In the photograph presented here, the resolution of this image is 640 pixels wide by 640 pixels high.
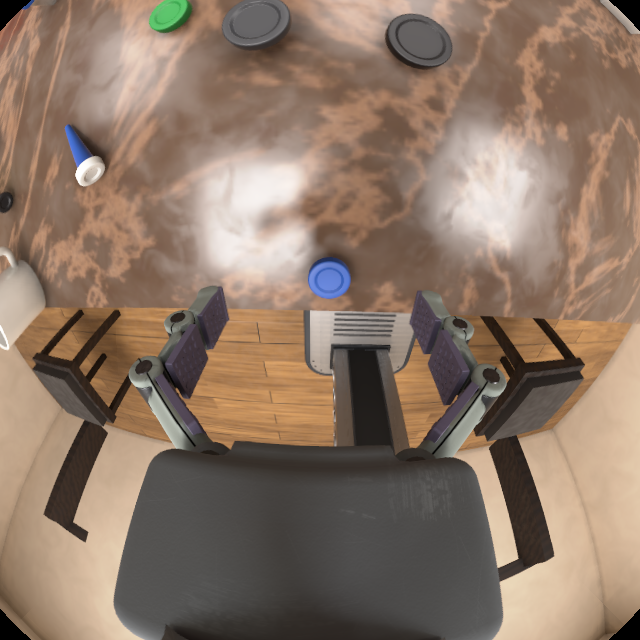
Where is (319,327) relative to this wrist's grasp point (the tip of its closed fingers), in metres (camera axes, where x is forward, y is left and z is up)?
(0.749, 0.001, -0.034)

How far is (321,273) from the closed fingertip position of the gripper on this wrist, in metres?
0.059

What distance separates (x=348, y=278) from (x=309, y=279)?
2.9 cm

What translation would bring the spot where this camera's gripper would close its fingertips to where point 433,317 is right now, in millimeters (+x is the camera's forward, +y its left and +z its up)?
(-27, -53, -7)

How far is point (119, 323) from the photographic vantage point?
122.2 cm

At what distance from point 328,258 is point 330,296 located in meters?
0.030

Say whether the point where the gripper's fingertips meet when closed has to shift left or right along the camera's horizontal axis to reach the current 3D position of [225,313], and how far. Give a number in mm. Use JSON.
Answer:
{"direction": "left", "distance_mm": 53}

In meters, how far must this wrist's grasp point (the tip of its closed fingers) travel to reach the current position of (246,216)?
0.093

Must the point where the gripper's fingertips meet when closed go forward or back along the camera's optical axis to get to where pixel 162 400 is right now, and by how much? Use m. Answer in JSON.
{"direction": "back", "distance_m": 0.067}

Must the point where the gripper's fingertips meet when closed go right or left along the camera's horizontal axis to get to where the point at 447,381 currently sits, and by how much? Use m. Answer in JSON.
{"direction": "right", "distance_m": 0.053}

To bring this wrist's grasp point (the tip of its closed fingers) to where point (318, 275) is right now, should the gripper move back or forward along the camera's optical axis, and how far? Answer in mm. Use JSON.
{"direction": "forward", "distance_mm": 54}

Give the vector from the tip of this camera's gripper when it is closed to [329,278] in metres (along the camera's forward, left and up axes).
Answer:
(0.055, -0.008, 0.023)

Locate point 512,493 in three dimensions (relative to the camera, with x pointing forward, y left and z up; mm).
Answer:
(784, -902, -813)

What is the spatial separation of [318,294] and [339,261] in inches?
1.22

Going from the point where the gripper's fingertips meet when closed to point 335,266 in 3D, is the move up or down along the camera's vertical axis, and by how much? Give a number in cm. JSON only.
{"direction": "up", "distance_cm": 3.1}

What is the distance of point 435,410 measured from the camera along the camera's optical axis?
1.639 metres

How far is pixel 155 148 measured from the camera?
0.450 feet

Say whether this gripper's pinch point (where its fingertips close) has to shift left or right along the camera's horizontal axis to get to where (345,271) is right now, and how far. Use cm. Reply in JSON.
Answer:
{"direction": "right", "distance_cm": 1.9}

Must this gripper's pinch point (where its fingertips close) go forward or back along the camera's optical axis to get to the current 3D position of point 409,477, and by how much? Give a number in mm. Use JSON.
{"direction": "back", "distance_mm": 97}

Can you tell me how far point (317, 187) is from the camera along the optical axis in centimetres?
16.2
